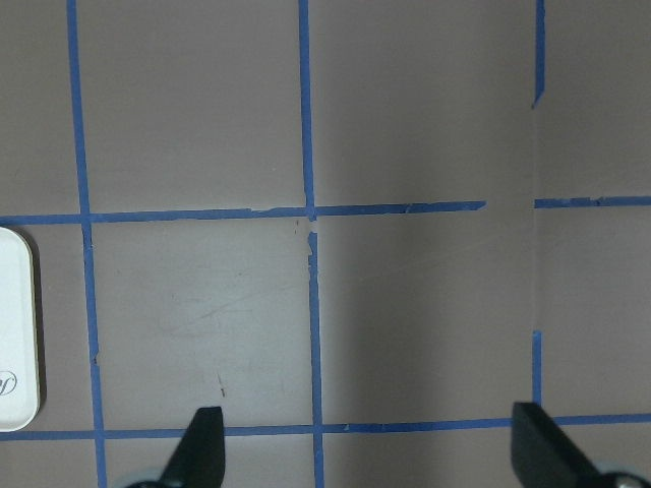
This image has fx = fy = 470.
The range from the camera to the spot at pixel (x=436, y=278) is 0.507 m.
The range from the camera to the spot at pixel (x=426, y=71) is 0.490 m.
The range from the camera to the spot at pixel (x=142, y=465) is 0.525 m.
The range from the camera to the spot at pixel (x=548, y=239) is 0.504 m.
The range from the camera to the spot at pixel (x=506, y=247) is 0.504 m.
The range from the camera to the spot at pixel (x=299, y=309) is 0.510 m.
